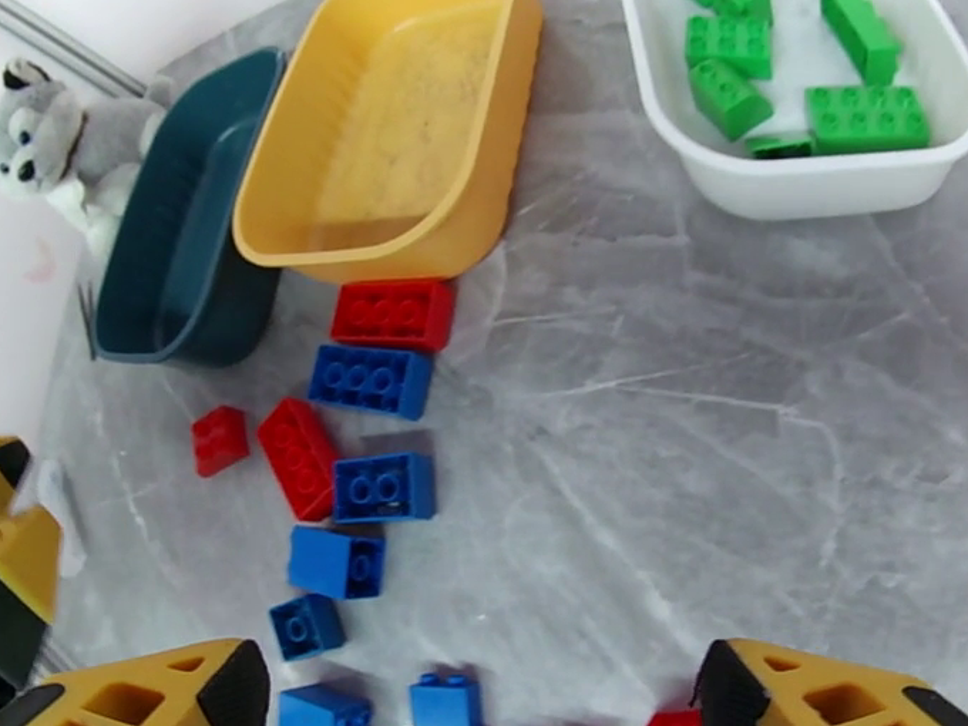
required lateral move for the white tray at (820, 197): right
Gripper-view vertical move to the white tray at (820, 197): up
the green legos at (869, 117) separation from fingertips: 0.28 m
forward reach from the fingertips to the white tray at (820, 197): 0.16 m
